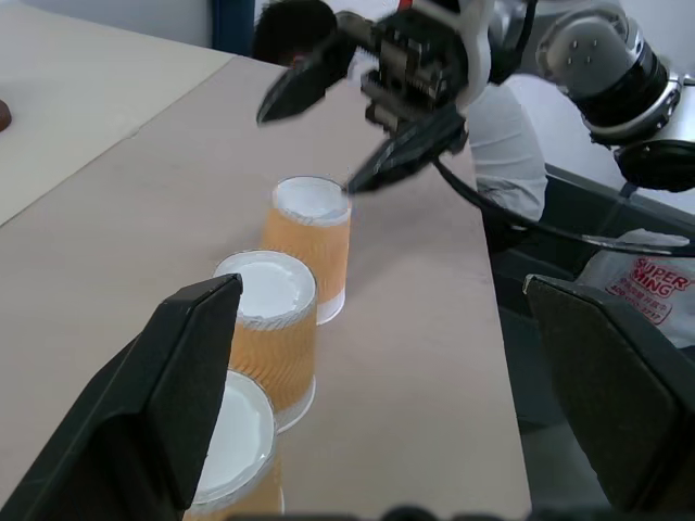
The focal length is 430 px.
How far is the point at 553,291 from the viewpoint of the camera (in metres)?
0.092

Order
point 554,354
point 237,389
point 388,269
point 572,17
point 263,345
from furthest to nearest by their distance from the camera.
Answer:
1. point 388,269
2. point 572,17
3. point 263,345
4. point 237,389
5. point 554,354

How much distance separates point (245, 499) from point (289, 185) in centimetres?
18.3

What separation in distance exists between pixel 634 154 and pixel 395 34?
219 millimetres

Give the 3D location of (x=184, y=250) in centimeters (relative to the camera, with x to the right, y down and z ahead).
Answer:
(-12.8, -1.0, 33.2)

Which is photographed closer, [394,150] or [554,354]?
[554,354]

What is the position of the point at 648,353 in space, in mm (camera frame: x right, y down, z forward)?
(47, 14, 67)

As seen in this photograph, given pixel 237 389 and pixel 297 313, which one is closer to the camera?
pixel 237 389

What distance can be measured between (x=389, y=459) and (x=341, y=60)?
24.2 cm

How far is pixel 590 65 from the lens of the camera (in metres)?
0.278

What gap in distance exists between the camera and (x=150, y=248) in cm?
32.8

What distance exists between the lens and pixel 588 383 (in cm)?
7.9

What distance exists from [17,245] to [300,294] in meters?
0.240

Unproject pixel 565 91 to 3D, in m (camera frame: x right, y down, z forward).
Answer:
(0.152, -0.121, 0.301)

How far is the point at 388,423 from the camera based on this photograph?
0.831 feet

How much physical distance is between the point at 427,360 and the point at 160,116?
41.8 centimetres

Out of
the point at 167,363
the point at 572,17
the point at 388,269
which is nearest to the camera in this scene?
the point at 167,363

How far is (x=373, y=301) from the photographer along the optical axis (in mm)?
331

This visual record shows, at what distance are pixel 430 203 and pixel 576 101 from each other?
17.5cm

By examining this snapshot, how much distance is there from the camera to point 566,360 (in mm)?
85

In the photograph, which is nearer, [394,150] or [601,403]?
[601,403]

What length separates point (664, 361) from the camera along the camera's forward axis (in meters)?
0.066

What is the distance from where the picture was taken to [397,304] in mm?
333
